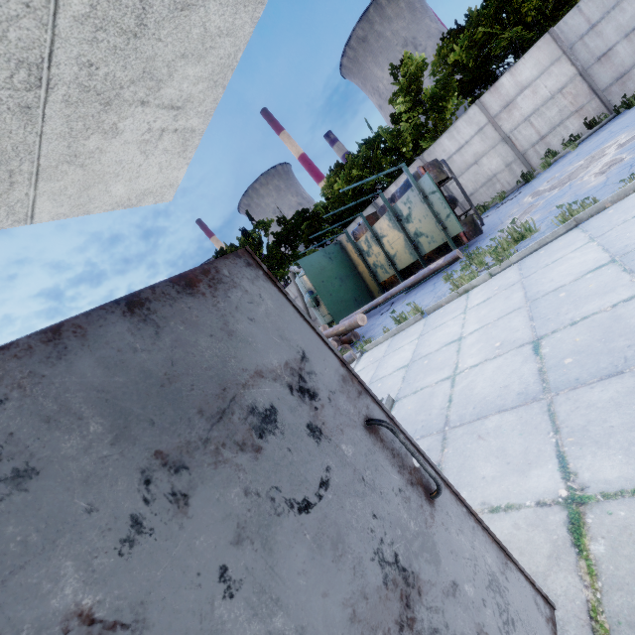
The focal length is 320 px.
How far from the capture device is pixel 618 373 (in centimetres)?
239

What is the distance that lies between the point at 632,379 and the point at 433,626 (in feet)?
7.63

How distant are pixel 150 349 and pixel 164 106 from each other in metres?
1.05

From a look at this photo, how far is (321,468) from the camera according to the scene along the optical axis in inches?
41.3

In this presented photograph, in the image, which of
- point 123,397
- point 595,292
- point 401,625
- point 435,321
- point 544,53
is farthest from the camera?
point 544,53

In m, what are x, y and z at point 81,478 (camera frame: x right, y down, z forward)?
(-0.49, 0.34, 0.66)

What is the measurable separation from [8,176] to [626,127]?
12.8 metres

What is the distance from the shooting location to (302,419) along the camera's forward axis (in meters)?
1.10

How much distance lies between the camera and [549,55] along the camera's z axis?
37.2ft

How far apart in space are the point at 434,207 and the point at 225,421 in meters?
10.2

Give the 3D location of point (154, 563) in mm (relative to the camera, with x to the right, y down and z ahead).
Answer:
(-344, 517, 668)

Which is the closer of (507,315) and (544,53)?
(507,315)

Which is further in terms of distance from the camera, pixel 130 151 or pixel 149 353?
pixel 130 151

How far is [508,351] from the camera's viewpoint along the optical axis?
144 inches

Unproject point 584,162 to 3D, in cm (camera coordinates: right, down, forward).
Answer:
(722, -419, 857)

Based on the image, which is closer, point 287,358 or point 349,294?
point 287,358

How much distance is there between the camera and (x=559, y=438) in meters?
2.30

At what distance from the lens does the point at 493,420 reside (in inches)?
115

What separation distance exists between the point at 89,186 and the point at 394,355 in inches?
229

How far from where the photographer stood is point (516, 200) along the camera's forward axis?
10891mm

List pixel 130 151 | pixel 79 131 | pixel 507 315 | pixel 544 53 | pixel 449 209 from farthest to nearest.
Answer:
1. pixel 544 53
2. pixel 449 209
3. pixel 507 315
4. pixel 130 151
5. pixel 79 131

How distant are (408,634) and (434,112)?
1934 cm

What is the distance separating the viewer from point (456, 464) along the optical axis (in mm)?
2783
